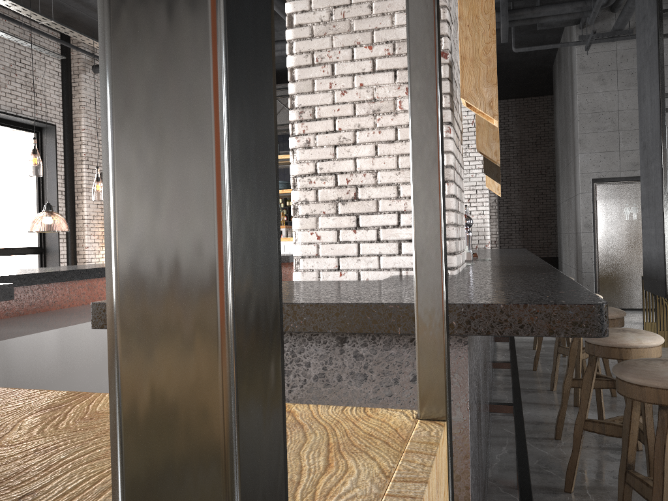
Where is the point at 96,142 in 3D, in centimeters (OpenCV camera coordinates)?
(-427, -173, 1041)

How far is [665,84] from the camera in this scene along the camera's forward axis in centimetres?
878

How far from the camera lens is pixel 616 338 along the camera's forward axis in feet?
8.45

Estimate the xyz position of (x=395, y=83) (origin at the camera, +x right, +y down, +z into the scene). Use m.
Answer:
(0.30, -0.75, 2.79)

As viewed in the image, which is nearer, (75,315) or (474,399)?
(474,399)

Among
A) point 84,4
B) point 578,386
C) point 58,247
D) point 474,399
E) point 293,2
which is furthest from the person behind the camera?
point 58,247

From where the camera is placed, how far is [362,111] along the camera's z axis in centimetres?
284

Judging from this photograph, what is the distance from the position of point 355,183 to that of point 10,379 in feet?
7.39

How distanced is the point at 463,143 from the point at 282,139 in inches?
212

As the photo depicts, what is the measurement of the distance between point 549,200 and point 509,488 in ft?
46.0

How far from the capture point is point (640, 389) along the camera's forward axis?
1923 mm

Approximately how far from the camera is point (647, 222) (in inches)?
229

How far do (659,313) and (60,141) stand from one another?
374 inches

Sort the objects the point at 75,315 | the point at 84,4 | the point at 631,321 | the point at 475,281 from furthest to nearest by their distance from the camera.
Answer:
the point at 84,4 > the point at 631,321 > the point at 75,315 > the point at 475,281

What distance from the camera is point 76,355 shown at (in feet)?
12.4

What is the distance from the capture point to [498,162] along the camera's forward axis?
3283 mm

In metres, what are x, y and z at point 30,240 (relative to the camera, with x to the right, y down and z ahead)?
(-5.09, 0.03, 9.72)

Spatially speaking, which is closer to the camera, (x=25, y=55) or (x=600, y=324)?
(x=600, y=324)

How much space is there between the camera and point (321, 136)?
290 centimetres

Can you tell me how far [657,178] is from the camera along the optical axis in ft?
17.7

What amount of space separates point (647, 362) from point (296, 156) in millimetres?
1792

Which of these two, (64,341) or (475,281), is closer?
(475,281)

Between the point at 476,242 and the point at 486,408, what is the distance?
22.3ft
